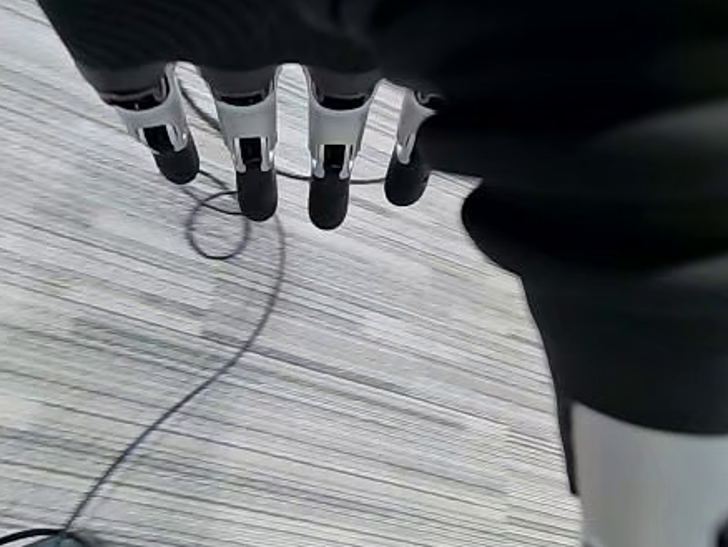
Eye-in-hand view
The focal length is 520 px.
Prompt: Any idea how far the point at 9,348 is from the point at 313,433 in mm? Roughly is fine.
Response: 369 millimeters.

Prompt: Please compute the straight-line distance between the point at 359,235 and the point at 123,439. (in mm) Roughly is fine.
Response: 438 millimeters.

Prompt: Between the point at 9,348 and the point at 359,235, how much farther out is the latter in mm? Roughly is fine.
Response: 282 millimeters.

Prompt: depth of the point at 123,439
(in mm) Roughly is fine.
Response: 550 millimeters.

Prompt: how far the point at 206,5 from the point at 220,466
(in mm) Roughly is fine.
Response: 607 millimeters.

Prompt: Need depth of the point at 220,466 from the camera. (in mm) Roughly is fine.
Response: 594 millimeters.

